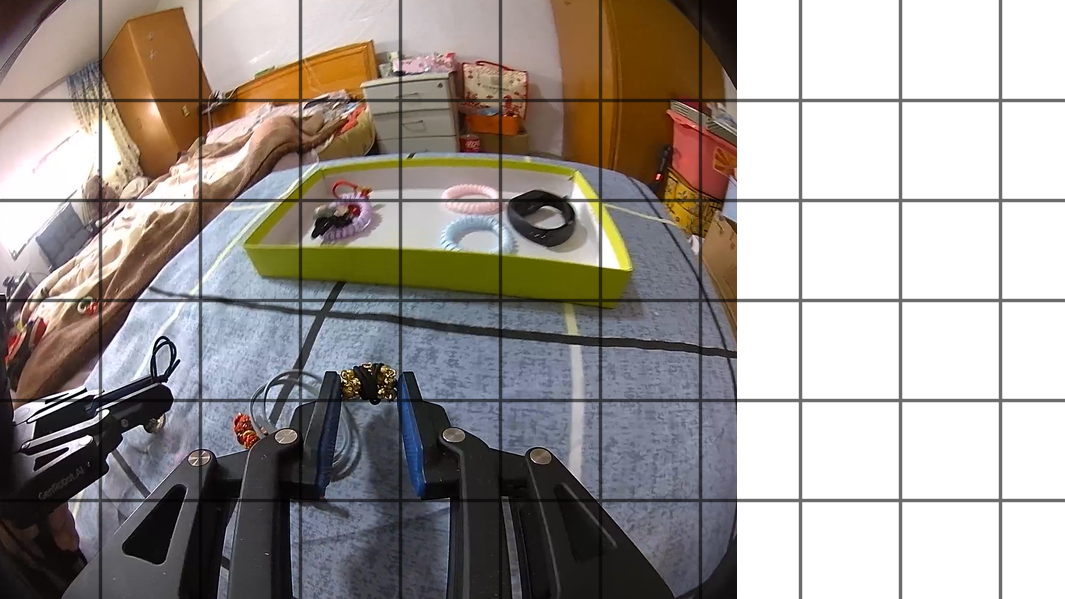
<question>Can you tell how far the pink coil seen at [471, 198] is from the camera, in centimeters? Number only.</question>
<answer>24.5</answer>
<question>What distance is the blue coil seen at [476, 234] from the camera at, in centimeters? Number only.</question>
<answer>20.6</answer>
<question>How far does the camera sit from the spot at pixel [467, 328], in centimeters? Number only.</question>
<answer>15.3</answer>
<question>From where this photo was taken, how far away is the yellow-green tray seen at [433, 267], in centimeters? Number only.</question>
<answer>16.5</answer>
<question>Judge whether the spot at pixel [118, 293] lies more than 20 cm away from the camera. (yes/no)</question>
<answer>Yes.</answer>
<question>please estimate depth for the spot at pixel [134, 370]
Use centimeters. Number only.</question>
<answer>18.8</answer>
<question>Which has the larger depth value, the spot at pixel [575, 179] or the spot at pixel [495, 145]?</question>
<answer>spot at pixel [495, 145]</answer>
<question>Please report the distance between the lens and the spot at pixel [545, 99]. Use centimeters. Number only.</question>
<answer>108.0</answer>
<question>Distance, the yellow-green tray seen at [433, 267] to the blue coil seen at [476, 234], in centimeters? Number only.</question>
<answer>6.8</answer>
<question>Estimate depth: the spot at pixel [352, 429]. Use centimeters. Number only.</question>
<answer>12.8</answer>
